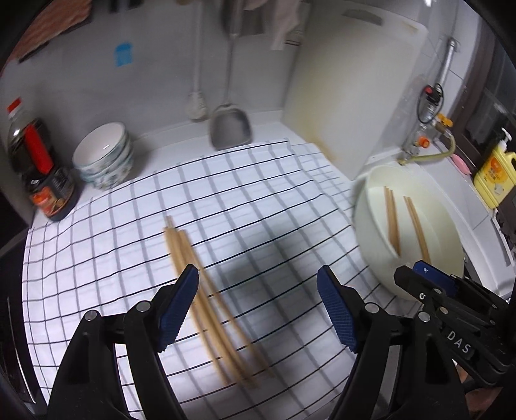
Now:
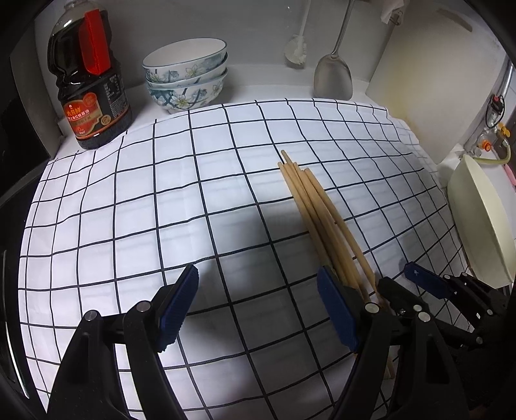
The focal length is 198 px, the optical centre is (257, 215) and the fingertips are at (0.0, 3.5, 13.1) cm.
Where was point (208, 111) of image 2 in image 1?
[122, 189]
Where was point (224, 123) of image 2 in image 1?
[132, 199]
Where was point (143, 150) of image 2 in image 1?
[85, 226]
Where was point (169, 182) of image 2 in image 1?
[101, 249]
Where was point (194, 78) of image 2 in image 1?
[105, 169]
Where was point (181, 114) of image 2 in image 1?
[106, 193]
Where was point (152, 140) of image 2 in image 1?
[89, 218]
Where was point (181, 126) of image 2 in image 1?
[105, 205]
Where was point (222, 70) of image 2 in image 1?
[125, 155]
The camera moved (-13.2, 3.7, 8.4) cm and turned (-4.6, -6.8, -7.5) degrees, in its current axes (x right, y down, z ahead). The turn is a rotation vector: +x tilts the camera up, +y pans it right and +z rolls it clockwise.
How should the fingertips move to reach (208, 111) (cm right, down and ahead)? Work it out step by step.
Same point in image 1: (122, 189)
Lens distortion: too large to triangulate
Depth by eye ≈ 22.6 cm
Right of the camera ≈ -6.4 cm
Down from the camera ≈ -13.5 cm
From the fingertips = (right, down, depth) − fingertips = (-6.4, -13.5, 22.6) − (0.0, 3.5, 13.1) = (-6.4, -17.0, 9.5) cm
Between the fingers? no
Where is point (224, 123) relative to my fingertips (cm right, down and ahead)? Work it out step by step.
Same point in image 1: (132, 199)
Lens distortion: too large to triangulate
Depth by eye ≈ 22.4 cm
Right of the camera ≈ -4.1 cm
Down from the camera ≈ -11.4 cm
From the fingertips = (right, down, depth) − fingertips = (-4.1, -11.4, 22.4) − (0.0, 3.5, 13.1) = (-4.1, -14.9, 9.3) cm
Between the fingers? no
